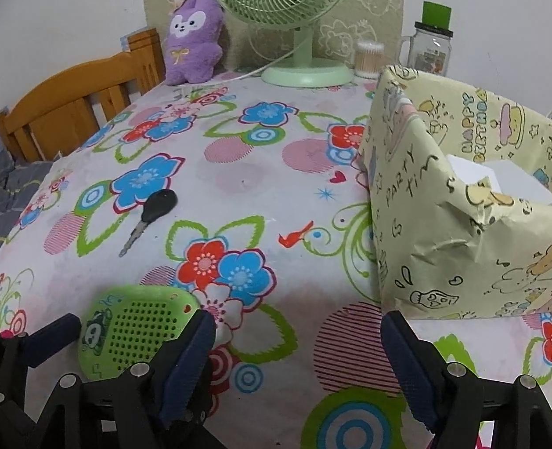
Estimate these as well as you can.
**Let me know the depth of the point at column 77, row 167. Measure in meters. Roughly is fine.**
0.31 meters

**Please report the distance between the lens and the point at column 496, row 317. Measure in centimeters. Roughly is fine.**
12 centimeters

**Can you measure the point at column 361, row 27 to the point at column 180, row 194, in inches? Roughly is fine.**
21 inches

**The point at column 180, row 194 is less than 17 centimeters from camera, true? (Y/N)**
N

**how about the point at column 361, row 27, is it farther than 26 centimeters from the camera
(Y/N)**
Y

